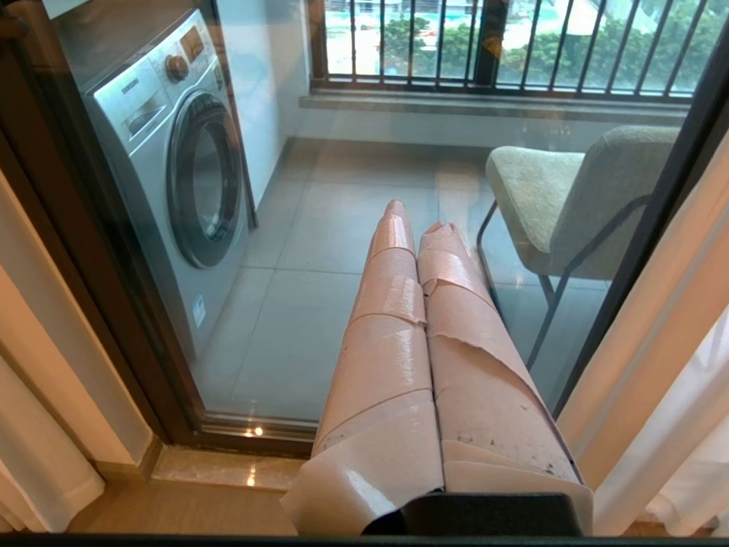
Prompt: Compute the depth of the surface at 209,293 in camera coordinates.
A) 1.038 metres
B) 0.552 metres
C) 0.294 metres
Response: A

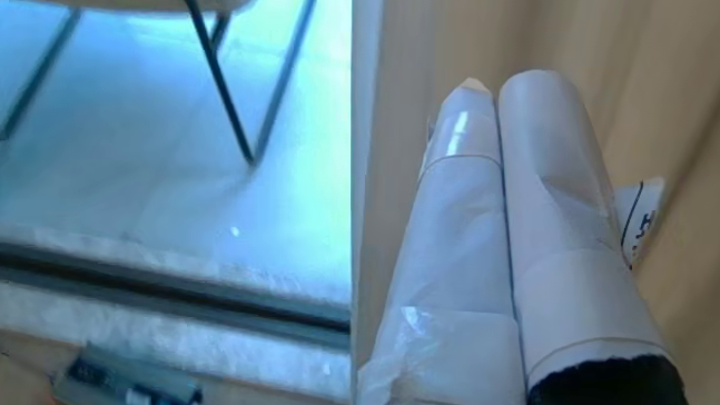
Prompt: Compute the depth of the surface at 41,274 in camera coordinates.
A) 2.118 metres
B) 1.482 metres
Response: B

